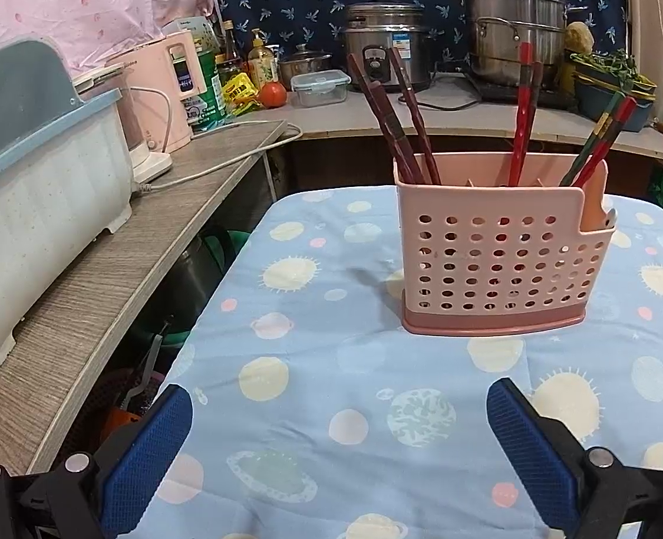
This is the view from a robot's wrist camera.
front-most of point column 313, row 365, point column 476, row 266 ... point column 476, row 266
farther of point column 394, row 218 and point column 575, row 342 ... point column 394, row 218
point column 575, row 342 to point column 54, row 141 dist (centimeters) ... 55.5
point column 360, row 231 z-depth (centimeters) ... 46.1
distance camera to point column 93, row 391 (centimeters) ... 53.1
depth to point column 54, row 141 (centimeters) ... 28.4
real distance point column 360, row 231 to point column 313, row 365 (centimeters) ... 20.8
